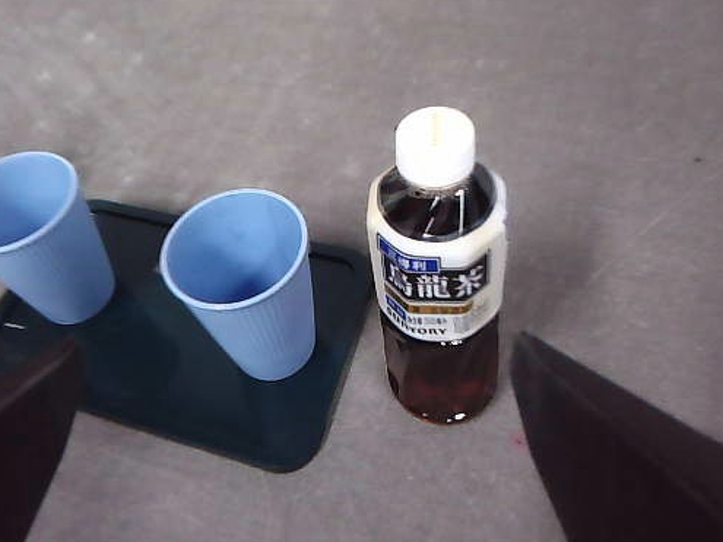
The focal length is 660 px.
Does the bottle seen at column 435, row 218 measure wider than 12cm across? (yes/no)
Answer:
No.
